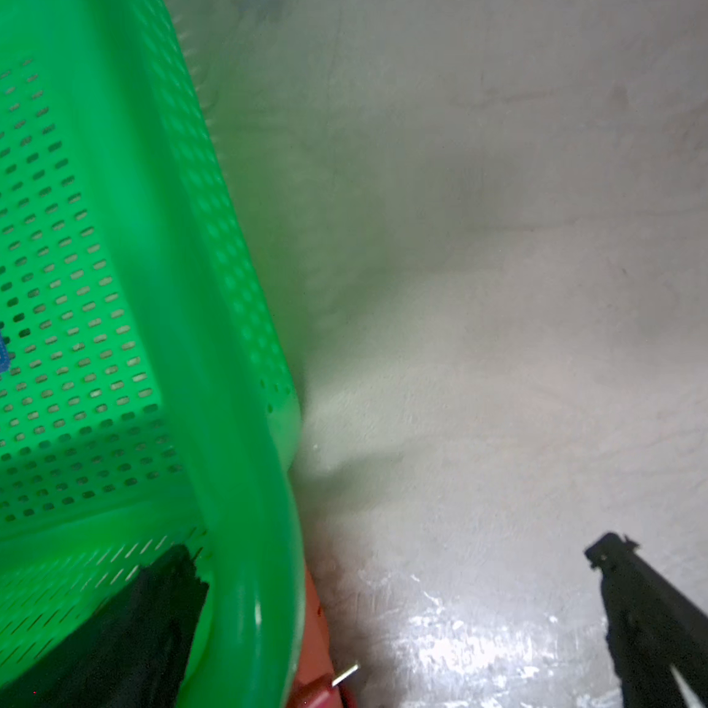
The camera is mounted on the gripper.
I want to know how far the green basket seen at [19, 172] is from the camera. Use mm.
183

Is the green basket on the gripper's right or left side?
left

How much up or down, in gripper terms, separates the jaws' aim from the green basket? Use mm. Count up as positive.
67

